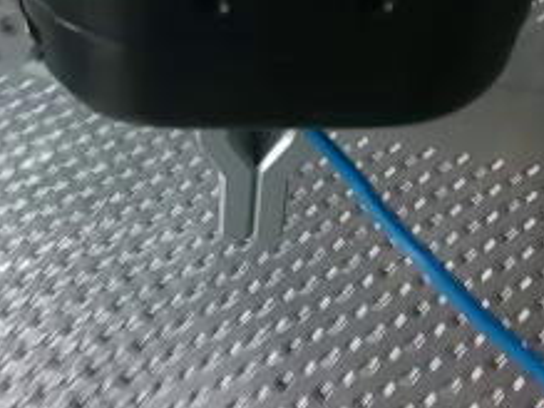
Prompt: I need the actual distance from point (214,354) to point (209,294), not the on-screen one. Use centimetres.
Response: 3.6 cm

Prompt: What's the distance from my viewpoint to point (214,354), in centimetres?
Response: 40.3 cm

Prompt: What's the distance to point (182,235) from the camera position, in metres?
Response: 0.447 m

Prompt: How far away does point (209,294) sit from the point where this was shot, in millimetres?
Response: 423 mm

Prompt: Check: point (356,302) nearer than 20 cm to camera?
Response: nope

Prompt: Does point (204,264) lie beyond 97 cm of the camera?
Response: nope

